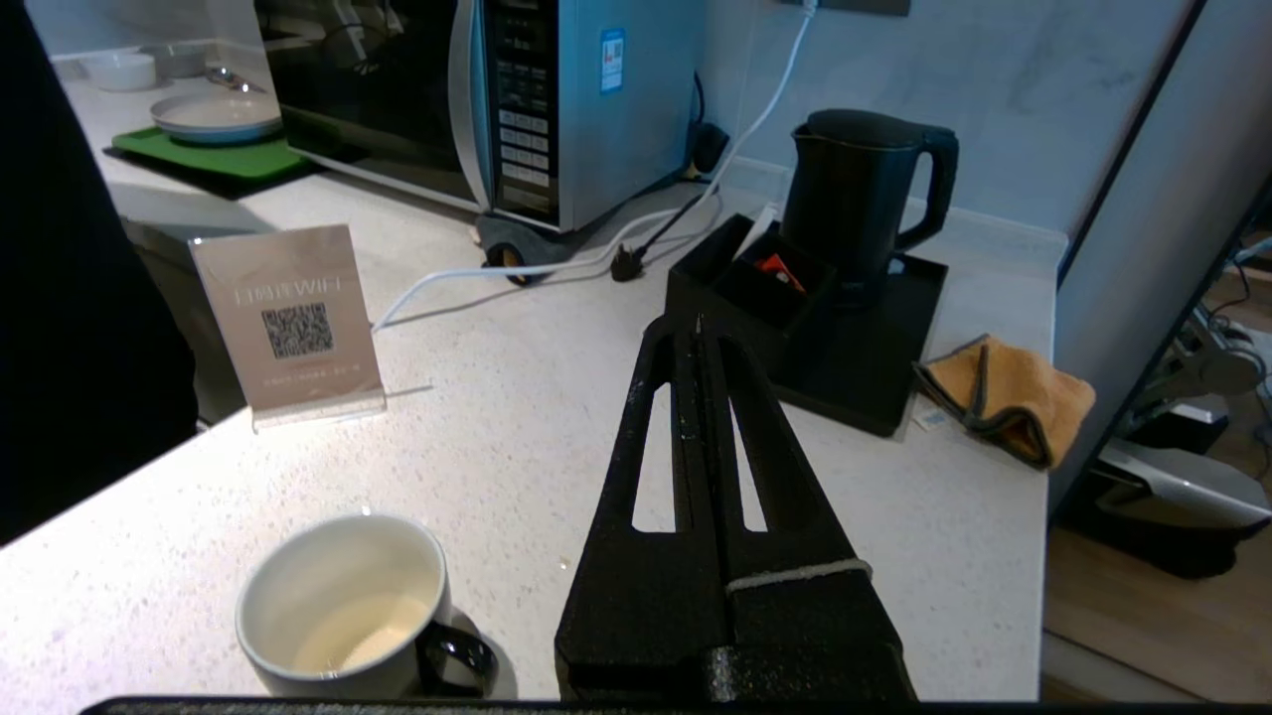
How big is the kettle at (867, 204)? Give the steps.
Real size ≈ 19.4 cm
Opposite edges: (856, 303), (878, 114)
Apparent size = sqrt((878 - 856)^2 + (303 - 114)^2) = 190 px
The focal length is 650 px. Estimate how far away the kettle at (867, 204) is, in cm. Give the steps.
Distance = focal length * real size / apparent size = 650 * 19.4 / 190 = 66.4 cm
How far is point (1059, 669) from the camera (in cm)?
123.4
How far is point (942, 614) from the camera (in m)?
0.419
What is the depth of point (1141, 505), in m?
1.473
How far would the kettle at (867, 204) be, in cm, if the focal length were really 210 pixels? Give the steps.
Distance = focal length * real size / apparent size = 210 * 19.4 / 190 = 21.4 cm
